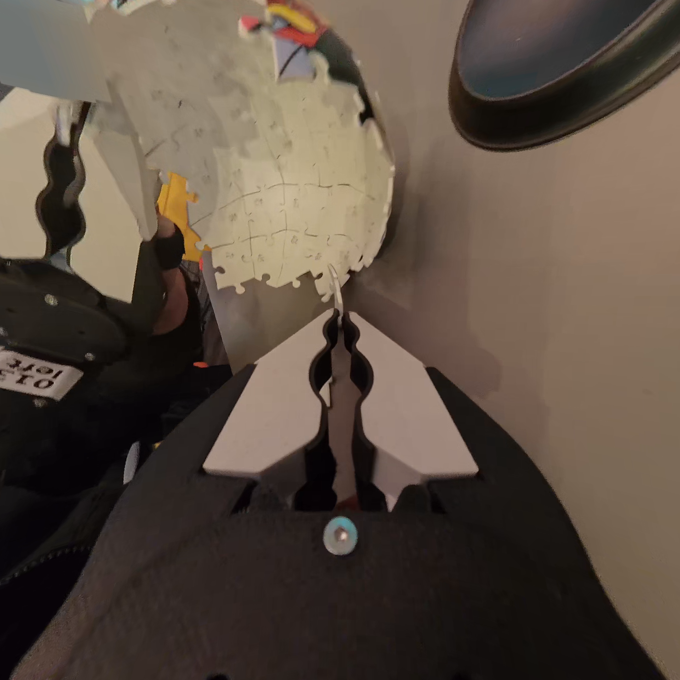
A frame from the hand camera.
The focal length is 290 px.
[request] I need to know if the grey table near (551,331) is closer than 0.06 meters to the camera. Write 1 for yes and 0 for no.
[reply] 0
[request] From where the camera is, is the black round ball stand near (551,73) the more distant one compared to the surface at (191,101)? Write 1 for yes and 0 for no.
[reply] 0
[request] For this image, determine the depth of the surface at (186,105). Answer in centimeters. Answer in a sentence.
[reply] The distance between the lens and the surface at (186,105) is 13.9 centimeters.
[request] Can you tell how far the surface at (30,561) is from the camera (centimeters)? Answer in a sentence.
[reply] From the lens, the surface at (30,561) is about 19.7 centimeters away.
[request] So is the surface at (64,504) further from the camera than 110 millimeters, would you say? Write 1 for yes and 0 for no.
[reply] 1
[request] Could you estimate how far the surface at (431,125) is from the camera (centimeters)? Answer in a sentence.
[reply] The surface at (431,125) is at a depth of 13.9 centimeters.
